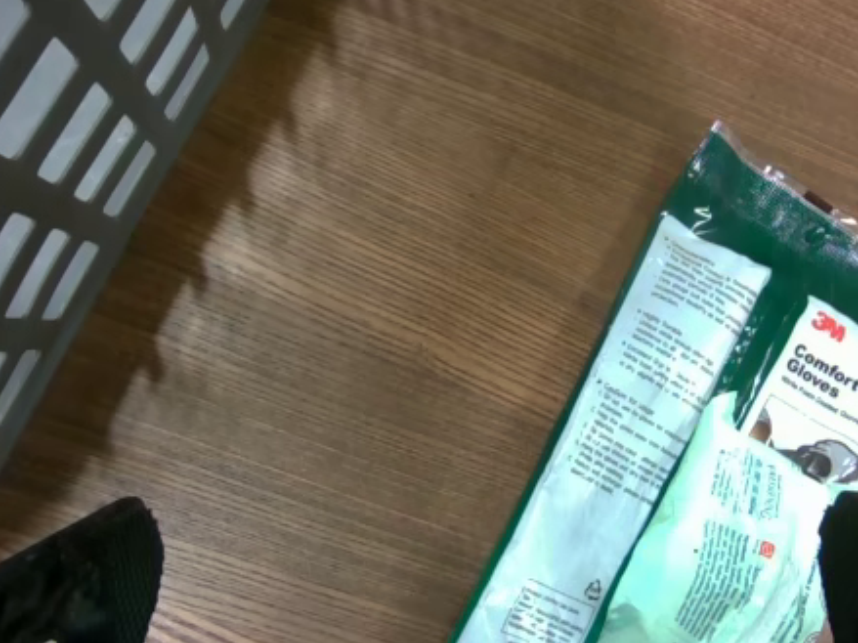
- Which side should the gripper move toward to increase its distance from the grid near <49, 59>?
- Right
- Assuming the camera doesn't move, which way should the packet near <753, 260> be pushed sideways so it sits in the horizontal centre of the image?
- Left
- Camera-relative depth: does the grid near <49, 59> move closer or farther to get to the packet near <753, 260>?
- Farther
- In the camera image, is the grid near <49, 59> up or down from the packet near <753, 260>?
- Up
